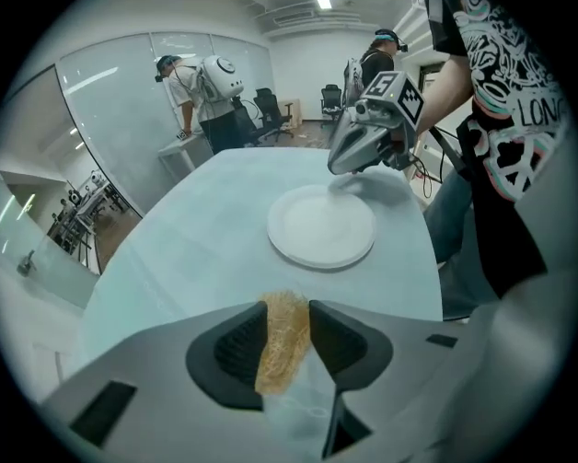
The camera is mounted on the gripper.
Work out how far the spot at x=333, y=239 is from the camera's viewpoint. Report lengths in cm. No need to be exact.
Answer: about 18cm
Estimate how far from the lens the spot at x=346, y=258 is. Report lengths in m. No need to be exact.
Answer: about 0.16m
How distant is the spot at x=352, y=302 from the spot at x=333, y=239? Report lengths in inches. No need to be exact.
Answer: about 3in
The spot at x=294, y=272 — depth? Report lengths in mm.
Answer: about 159mm
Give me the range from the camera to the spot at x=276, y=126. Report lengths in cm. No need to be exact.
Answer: about 231cm
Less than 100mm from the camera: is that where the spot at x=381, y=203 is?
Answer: no
